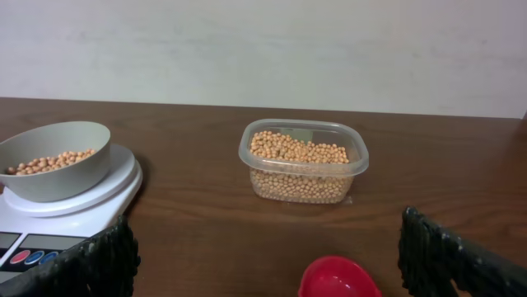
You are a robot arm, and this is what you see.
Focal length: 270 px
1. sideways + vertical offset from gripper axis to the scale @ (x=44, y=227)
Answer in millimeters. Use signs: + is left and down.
(234, 126)
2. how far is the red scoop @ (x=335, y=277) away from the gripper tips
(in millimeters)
184
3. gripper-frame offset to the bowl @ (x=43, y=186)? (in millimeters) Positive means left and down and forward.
(223, 78, 155)
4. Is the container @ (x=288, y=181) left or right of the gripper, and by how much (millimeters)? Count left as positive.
-32
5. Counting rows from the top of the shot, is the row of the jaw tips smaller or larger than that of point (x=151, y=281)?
Smaller
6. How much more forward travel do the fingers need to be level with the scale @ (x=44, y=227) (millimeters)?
150
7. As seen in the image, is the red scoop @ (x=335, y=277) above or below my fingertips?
Below
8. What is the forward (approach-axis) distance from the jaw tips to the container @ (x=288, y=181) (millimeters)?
209
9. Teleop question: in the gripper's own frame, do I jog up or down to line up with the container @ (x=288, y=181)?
down
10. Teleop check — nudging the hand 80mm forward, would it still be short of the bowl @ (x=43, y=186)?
Yes
